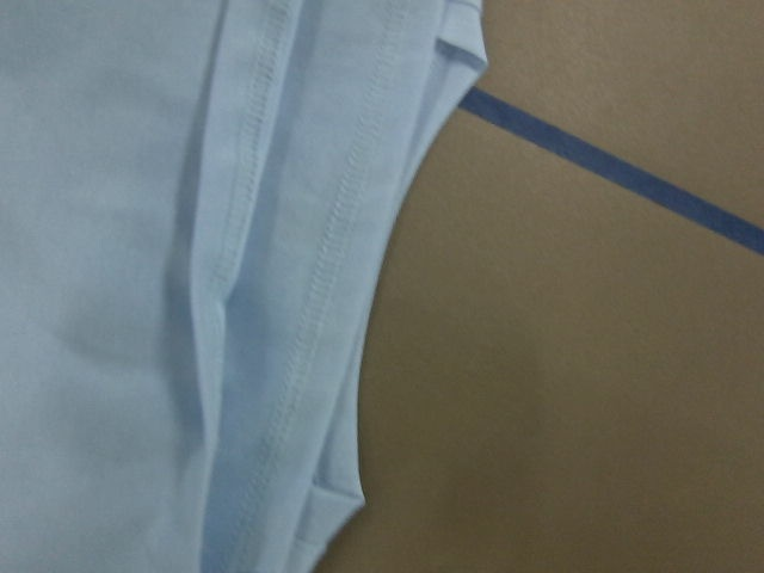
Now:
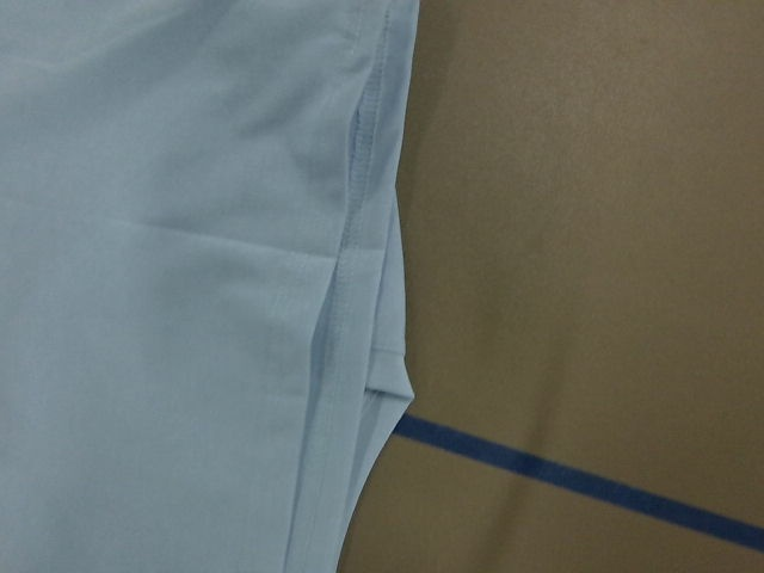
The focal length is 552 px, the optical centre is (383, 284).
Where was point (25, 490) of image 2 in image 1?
[21, 94]
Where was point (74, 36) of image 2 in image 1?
out of view
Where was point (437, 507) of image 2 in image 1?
[505, 189]
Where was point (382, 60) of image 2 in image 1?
out of view
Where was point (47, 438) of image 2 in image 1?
[54, 40]
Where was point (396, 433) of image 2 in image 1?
[467, 104]
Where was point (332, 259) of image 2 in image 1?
out of view
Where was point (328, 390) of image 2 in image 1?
[396, 42]
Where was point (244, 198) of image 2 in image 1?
out of view
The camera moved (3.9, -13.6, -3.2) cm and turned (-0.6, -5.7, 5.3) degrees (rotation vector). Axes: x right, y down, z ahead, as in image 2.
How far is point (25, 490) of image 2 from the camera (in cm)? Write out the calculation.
Same point in image 1: (21, 94)
Lens distortion: small
Without the rotation = (21, 94) rotated by (0.6, 5.7, -5.3) degrees = (79, 129)
Parallax in y = 129 - 490 = -361 px
Pixels from centre = 129 - 284 = -155 px
Depth = (focal length × move down - pixels from centre × move ahead) / parallax = (552 × (-13.6) - (-155) × (-3.2)) / (-361) = (-7507.2 - 496) / (-361) = -8003.2 / (-361) = 22.2 cm
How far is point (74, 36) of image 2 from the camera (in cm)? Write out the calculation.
Same point in image 1: out of view, so can't triangulate
Estimated depth ≈ 24.0 cm
